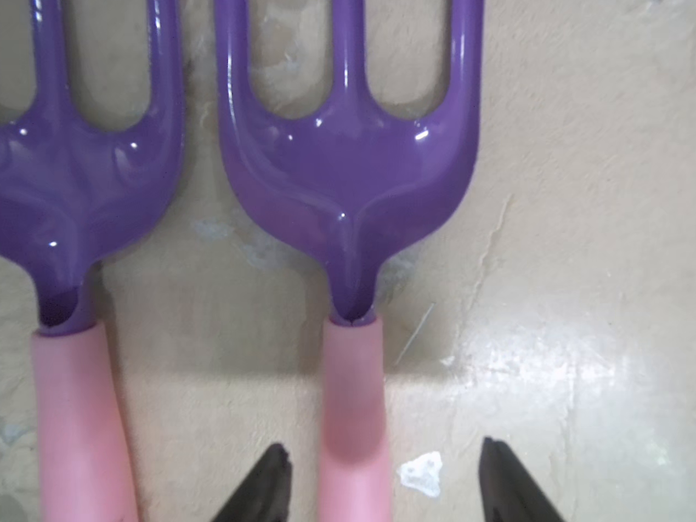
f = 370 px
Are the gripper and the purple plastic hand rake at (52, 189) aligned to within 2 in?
No.
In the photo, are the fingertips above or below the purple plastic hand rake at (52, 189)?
Below.
